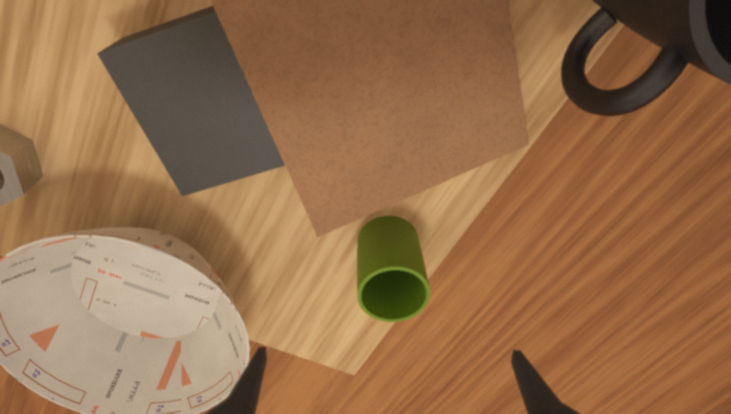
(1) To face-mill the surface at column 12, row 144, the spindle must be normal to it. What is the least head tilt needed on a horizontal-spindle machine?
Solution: 0°.
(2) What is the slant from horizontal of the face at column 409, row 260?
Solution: 90°.
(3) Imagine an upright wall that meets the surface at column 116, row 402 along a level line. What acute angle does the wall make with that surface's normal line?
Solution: 63°.
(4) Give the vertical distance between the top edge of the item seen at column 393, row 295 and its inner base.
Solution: 4.8 cm.
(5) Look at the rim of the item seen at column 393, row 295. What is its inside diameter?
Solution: 3.5 cm.
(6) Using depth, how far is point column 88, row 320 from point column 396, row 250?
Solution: 21.3 cm.
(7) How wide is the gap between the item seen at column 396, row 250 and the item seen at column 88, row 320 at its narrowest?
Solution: 6.5 cm.
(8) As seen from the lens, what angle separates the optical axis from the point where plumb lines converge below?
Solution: 32°.
